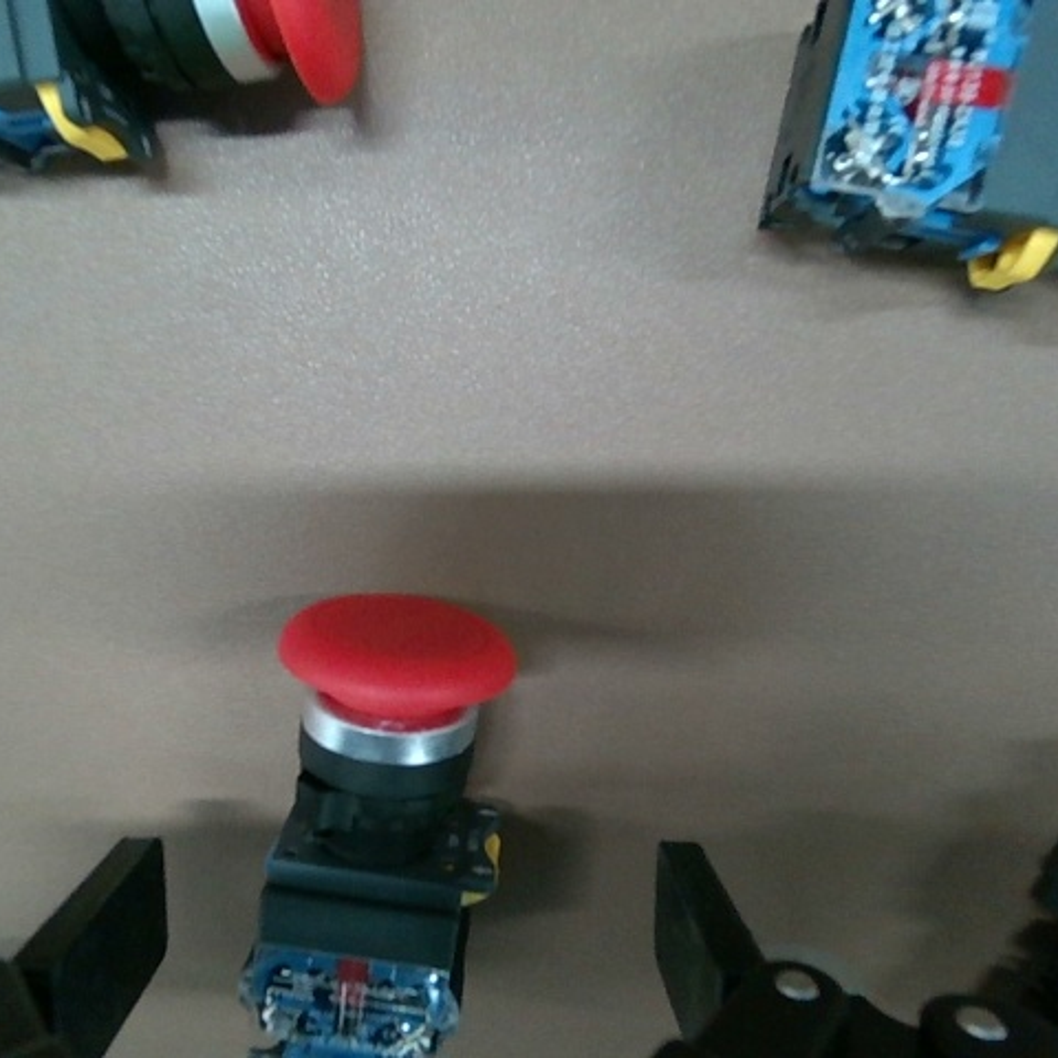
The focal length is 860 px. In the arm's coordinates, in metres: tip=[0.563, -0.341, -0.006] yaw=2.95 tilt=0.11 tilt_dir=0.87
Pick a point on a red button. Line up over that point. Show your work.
Red button: at (395, 752)
Spot straight below the gripper: (411, 861)
Error right in the image ≈ 0.001 m
Error up in the image ≈ 0.035 m
Image right, in the arm's axes = (cos(yaw), sin(yaw)) = (cos(2.95), sin(2.95)) = (-0.982, 0.190)
Image up, in the arm's axes = (-sin(yaw), cos(yaw)) = (-0.190, -0.982)
Move = error right * image right + error up * image up = 0.001 * (-0.982, 0.190) + 0.035 * (-0.190, -0.982) = (-0.008, -0.034) m
Goal = tip + move = (0.563, -0.341) + (-0.008, -0.034) = (0.555, -0.375) m
Distance to move = sqrt((-0.008)^2 + (-0.034)^2) = 0.035 m
Lined up before moving (within 0.02 m)? 0.035 >= 0.02, so no
